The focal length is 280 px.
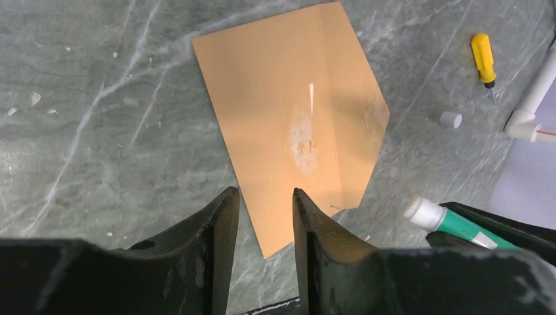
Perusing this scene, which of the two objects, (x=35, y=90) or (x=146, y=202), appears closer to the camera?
(x=35, y=90)

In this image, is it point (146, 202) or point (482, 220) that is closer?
point (482, 220)

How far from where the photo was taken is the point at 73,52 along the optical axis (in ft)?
0.525

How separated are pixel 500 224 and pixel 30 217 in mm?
286

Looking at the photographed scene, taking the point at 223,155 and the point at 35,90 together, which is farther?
the point at 223,155

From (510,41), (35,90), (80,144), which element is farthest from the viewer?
(510,41)

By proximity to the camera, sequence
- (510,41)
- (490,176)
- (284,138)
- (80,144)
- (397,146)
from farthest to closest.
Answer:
1. (490,176)
2. (510,41)
3. (397,146)
4. (284,138)
5. (80,144)

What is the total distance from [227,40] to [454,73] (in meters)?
0.330

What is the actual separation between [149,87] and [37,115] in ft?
0.209

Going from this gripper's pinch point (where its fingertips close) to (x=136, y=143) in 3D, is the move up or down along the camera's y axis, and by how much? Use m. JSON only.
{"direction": "up", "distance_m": 0.028}

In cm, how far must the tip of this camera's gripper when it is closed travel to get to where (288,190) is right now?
13.7

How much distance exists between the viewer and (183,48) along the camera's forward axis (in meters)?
0.190

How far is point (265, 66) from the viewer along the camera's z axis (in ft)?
0.736

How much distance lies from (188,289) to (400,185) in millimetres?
387

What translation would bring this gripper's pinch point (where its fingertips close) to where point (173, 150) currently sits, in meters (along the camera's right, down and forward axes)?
(-0.071, -0.024, 0.061)

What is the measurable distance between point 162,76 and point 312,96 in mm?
129

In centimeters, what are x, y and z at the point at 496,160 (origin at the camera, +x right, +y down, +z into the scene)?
(45.1, 0.2, 57.7)

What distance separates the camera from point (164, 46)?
18.3cm

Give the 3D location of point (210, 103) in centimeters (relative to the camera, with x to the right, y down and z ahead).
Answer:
(-5.1, -4.2, 21.3)

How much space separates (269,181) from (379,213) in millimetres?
208

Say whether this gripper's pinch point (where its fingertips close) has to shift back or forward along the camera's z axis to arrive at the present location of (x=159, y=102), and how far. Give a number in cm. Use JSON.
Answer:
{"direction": "forward", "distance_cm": 4.5}

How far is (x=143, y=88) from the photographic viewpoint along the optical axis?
185 millimetres

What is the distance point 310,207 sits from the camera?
4.44 inches

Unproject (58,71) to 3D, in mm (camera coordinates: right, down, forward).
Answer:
(-125, -50, 159)

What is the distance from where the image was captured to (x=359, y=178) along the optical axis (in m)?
0.322

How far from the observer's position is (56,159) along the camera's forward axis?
173mm

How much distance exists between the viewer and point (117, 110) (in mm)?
182
